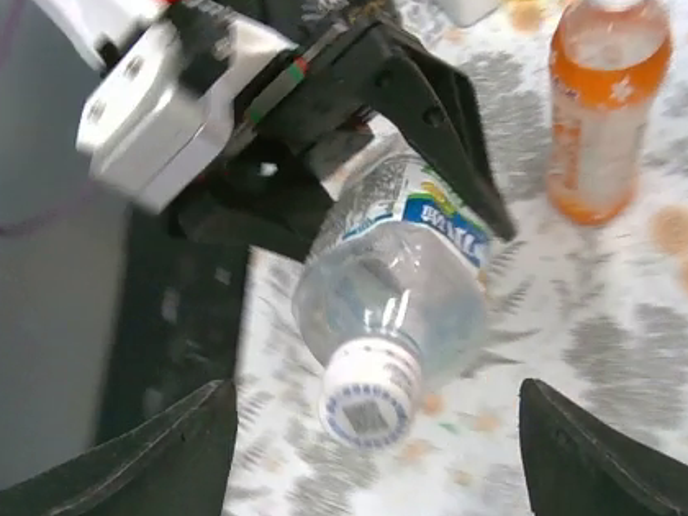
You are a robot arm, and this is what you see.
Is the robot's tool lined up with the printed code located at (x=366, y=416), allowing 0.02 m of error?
No

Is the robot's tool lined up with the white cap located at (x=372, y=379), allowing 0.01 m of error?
No

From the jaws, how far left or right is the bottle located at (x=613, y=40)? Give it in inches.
Right: 4.6 in

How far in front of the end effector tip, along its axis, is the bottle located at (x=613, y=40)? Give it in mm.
230 mm

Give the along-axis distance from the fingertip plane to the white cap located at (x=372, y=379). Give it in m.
0.023 m

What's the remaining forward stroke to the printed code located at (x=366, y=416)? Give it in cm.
1.7 cm

